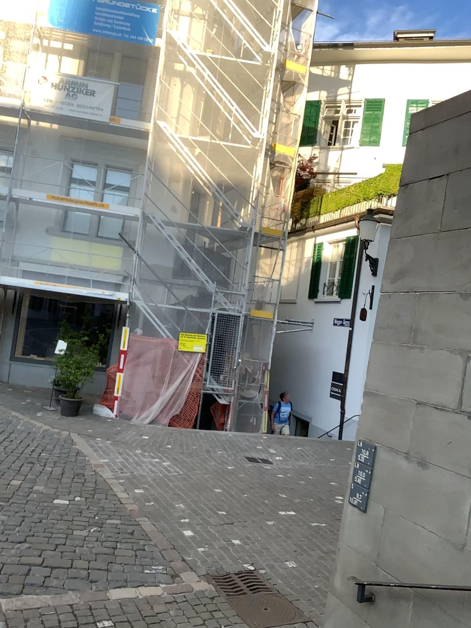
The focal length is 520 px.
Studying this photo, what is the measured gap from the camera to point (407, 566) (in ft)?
8.09

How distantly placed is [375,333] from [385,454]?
652mm

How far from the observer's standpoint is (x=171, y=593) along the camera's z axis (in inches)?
167

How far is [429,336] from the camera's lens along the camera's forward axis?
8.54ft

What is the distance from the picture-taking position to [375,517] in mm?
2707

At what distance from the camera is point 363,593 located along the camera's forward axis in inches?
107

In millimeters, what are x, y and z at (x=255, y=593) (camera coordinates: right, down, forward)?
(174, 2431, 4453)

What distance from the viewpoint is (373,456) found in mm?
2805

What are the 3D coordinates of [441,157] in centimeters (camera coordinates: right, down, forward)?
(108, -78, 274)

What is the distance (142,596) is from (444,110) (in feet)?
13.2

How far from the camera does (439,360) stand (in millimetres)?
2520

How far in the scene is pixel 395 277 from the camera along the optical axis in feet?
9.53

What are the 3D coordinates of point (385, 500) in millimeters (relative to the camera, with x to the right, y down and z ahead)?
(764, 980, 2662)

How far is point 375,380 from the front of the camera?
2.89m
